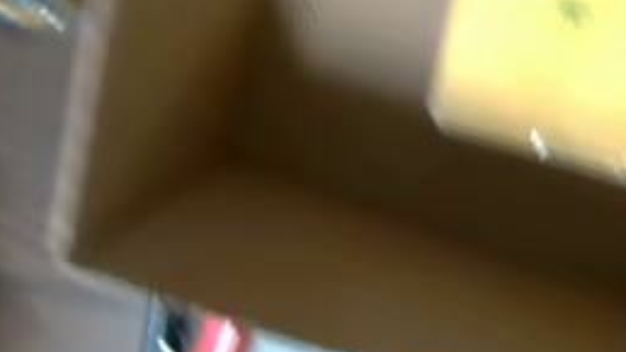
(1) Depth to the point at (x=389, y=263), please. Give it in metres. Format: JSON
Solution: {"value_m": 0.261}
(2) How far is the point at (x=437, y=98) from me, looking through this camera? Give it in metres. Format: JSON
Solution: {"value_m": 0.277}
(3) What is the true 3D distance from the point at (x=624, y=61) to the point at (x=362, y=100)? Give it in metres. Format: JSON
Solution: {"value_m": 0.094}
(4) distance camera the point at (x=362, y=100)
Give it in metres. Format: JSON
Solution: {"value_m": 0.286}
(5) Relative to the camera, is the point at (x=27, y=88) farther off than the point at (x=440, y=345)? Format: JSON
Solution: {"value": true}
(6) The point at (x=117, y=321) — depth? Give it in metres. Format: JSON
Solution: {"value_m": 0.346}
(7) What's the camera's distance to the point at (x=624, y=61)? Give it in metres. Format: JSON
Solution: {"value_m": 0.249}
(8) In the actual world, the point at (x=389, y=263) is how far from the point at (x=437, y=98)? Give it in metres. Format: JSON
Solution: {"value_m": 0.062}
